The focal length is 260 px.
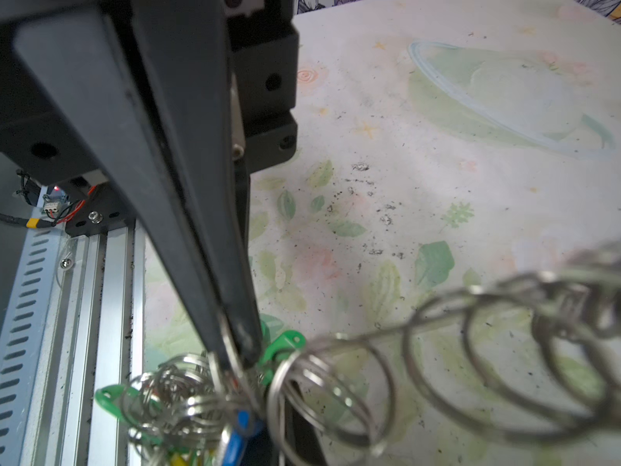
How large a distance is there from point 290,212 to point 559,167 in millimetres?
285

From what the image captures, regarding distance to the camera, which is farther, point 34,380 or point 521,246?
point 521,246

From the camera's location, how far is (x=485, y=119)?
0.349 meters

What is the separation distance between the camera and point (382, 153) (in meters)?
0.319

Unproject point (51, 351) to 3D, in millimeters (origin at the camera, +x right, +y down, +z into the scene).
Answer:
(-224, 95, 196)

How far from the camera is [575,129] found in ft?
1.118

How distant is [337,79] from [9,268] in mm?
450

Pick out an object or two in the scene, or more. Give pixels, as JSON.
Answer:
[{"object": "blue-tagged key", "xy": [238, 438]}]

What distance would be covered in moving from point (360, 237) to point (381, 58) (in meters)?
0.302

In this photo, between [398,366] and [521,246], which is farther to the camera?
[521,246]

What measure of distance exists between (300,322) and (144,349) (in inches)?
5.24

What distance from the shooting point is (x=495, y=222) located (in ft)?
0.896

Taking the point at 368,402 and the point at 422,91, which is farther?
the point at 422,91

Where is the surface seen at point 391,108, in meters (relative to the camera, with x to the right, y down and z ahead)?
(0.102, -0.149, 0.360)

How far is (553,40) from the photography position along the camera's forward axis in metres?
0.438

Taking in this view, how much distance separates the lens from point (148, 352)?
0.200m

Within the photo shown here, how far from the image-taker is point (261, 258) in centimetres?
24.6

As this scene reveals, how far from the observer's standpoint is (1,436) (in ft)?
0.539
